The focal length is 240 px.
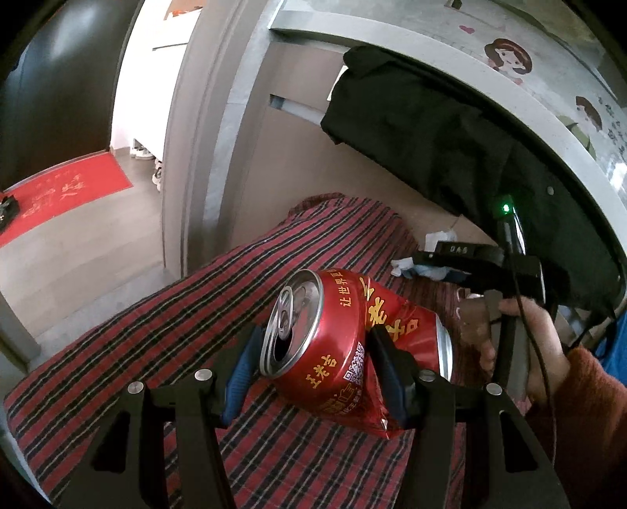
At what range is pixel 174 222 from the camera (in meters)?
0.569

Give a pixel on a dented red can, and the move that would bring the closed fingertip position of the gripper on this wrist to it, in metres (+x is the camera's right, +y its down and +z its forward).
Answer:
(333, 352), offset (0.008, 0.001, -0.037)

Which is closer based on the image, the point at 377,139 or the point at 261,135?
the point at 377,139

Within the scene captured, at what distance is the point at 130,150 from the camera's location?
119.2 cm

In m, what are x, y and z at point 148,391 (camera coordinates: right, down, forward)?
(-0.060, 0.046, 0.062)

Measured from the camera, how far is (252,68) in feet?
1.256

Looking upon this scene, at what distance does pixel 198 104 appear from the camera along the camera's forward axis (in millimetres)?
382

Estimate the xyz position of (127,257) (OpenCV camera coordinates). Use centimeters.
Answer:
(-71.9, -2.7, 72.0)

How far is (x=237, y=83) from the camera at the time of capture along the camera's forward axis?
1.267 ft

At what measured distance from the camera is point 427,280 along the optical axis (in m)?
0.318

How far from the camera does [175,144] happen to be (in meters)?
0.455

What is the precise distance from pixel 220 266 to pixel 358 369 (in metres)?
0.152

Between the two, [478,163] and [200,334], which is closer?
[200,334]

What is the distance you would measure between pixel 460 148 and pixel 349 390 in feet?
1.133

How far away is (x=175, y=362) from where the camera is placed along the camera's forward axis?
5.00 inches

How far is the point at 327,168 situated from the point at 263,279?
0.988ft

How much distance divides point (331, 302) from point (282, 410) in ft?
0.288

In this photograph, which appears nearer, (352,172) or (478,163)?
(478,163)
